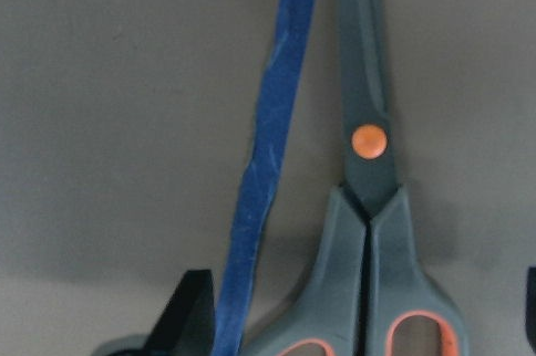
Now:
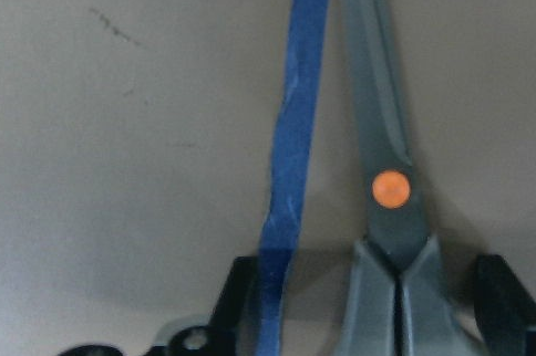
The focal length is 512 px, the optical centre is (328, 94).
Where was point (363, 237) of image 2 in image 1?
[340, 184]
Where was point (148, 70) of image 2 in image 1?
[140, 14]
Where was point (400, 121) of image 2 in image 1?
[380, 79]
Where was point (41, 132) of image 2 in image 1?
[23, 69]
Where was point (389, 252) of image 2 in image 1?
[362, 199]
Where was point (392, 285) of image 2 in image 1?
[363, 229]
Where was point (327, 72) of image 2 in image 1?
[316, 29]
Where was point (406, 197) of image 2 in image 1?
[383, 149]
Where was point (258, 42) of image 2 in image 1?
out of view
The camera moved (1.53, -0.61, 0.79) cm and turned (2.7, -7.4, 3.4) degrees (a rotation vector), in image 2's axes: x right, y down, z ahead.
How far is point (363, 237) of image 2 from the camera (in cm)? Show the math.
In image 1: (340, 184)
Lens distortion: small
Without the rotation = (340, 184) rotated by (-2.7, 7.4, -3.4) degrees = (413, 207)
Parallax in x = 413 - 363 = 50 px
Pixels from centre = 413 - 328 = 85 px
Depth = (focal length * move right - pixels from centre * move ahead) / parallax = (512 * 1.53 - 85 * 0.79) / 50 = (783.36 - 67.15) / 50 = 716.21 / 50 = 14.3 cm
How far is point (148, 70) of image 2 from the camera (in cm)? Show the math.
In image 1: (140, 14)
Lens distortion: small
Without the rotation = (140, 14) rotated by (-2.7, 7.4, -3.4) degrees = (209, 50)
Parallax in x = 209 - 148 = 61 px
Pixels from centre = 209 - 328 = -119 px
Depth = (focal length * move right - pixels from centre * move ahead) / parallax = (512 * 1.53 - (-119) * 0.79) / 61 = (783.36 - (-94.01)) / 61 = 877.37 / 61 = 14.4 cm
